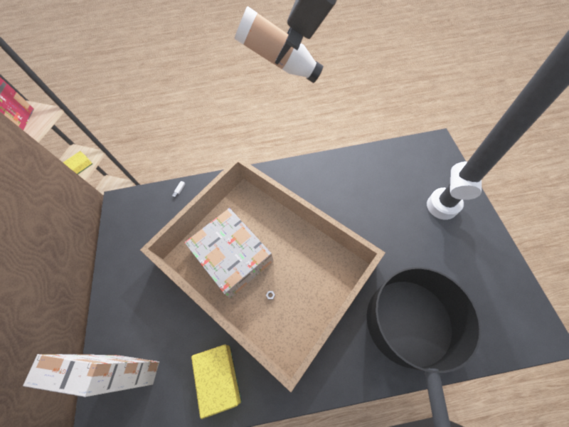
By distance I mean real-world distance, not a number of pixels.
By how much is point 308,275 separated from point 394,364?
0.231 m

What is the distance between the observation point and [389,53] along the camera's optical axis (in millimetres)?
2276

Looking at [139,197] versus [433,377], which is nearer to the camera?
[433,377]

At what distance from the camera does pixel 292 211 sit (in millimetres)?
686

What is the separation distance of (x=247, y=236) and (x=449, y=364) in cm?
43.5

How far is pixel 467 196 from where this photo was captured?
0.570 metres

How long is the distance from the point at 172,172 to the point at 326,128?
3.530 feet

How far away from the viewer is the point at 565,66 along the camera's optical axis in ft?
1.095

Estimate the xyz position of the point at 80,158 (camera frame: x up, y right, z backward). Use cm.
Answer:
(24.1, -89.4, -124.1)

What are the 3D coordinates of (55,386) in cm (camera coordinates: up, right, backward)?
(-23.2, -30.7, -38.2)

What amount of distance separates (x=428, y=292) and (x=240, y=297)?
39.4cm

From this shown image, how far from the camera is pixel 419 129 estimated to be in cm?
190.7

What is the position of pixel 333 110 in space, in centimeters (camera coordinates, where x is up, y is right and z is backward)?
(73.5, 35.3, -203.0)

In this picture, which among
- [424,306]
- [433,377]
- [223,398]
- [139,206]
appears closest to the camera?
[433,377]

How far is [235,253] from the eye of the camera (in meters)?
0.598

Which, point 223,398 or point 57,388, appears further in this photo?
point 223,398

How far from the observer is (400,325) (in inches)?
22.11

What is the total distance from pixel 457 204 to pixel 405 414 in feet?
3.467

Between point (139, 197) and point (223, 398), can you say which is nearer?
point (223, 398)

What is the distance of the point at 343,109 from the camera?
203.0cm

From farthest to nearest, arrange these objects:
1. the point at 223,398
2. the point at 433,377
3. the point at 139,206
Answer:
the point at 139,206
the point at 223,398
the point at 433,377

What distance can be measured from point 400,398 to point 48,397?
1.273m

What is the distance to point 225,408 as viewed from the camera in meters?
0.487
